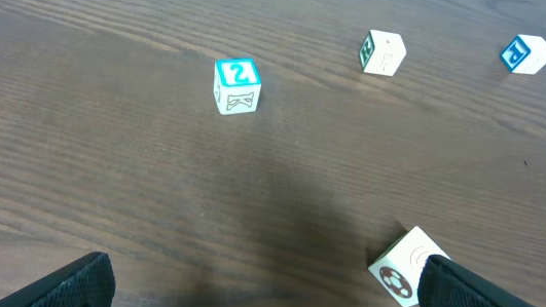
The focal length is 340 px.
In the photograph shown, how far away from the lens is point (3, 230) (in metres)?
0.184

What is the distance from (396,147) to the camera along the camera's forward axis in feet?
0.907

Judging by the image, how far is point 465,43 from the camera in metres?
0.391

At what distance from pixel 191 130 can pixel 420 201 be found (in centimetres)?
17.7

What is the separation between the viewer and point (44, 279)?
0.237ft

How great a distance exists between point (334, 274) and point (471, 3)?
1.442ft

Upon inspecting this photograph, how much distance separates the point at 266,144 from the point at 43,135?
15.5 cm

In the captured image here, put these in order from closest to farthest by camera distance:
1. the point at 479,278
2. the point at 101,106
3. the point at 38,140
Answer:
the point at 479,278
the point at 38,140
the point at 101,106

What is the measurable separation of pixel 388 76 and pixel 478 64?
12.3cm

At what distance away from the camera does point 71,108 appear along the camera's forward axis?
239 millimetres

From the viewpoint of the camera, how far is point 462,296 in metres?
0.076

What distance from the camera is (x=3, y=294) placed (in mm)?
166

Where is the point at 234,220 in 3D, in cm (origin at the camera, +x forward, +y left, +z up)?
(21.4, 2.4, -4.3)

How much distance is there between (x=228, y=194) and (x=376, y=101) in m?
0.166

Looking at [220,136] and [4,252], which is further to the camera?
[220,136]

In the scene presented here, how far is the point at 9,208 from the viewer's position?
191mm

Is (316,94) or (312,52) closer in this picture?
(316,94)

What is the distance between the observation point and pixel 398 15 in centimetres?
40.0

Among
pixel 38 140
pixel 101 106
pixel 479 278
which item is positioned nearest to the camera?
pixel 479 278

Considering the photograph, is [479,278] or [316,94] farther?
[316,94]

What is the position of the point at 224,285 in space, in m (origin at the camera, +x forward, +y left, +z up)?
(0.190, 0.028, -0.076)

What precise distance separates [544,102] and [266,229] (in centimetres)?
33.3

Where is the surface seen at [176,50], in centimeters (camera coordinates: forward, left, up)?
(29.5, 8.6, 9.2)
